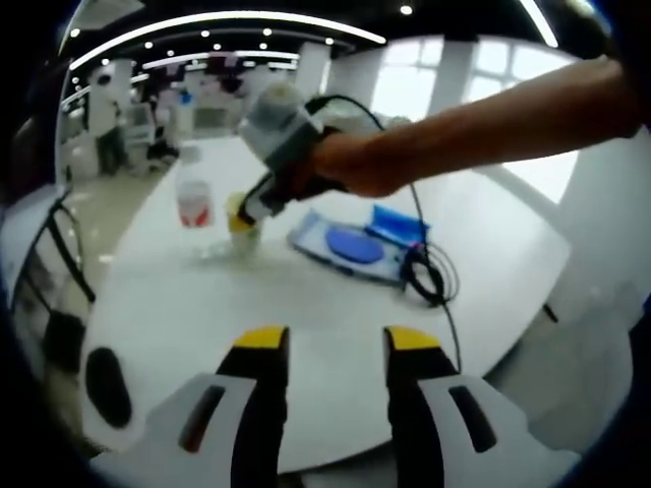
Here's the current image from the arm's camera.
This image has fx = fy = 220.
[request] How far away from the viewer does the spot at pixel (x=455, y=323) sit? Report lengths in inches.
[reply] approx. 11.3 in
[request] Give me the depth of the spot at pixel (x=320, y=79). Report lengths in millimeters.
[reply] approx. 4437 mm
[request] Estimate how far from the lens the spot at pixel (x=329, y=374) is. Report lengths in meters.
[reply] approx. 0.205 m
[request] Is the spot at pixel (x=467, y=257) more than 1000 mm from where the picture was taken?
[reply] no
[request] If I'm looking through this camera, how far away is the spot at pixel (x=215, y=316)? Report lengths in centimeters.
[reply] approx. 22.8 cm
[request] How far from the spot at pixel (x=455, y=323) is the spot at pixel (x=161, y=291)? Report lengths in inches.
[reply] approx. 17.5 in
